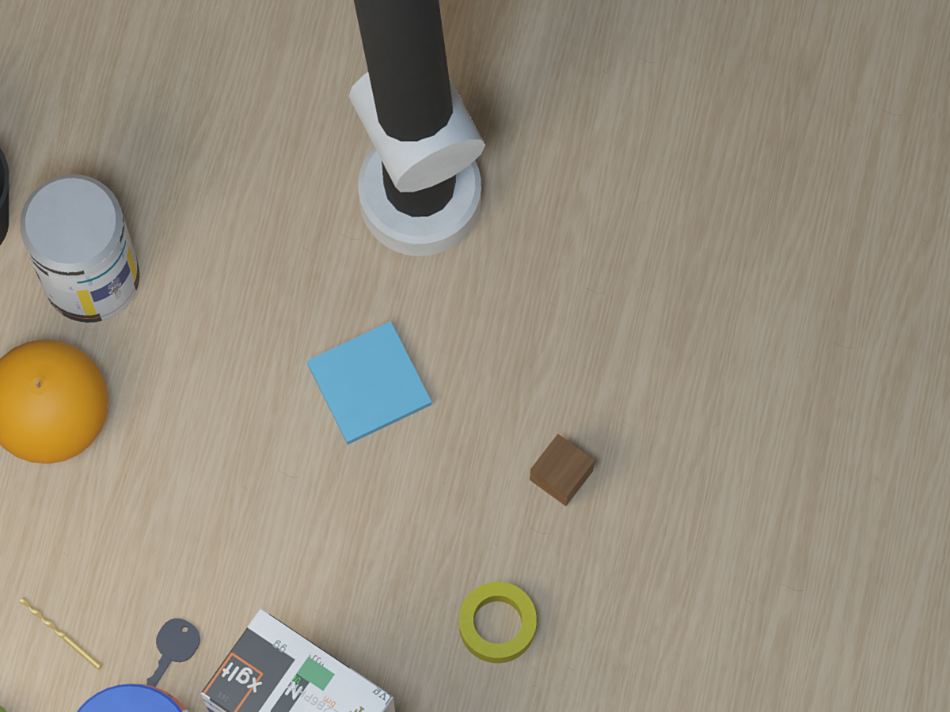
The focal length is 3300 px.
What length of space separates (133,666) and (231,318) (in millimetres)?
245

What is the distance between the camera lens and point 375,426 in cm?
219.4

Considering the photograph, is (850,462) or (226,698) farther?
(850,462)

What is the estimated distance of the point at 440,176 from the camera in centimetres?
210.6

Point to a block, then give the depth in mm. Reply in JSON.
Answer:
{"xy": [561, 470], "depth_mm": 2163}

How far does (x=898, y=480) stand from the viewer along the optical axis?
2193 mm

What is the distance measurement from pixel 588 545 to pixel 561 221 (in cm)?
22.7

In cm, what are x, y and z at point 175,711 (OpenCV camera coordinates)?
(-18.6, 22.1, 204.8)

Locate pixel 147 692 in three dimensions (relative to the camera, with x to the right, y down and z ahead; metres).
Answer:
(-0.204, 0.209, 2.051)

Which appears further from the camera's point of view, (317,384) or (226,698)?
(317,384)

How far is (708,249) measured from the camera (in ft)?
7.341

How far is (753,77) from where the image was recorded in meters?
2.272

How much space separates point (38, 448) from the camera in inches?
84.26

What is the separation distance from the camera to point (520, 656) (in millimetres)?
2160

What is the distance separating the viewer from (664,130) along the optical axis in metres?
2.261

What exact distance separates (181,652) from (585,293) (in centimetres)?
36.3

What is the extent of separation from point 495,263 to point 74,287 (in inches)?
11.42
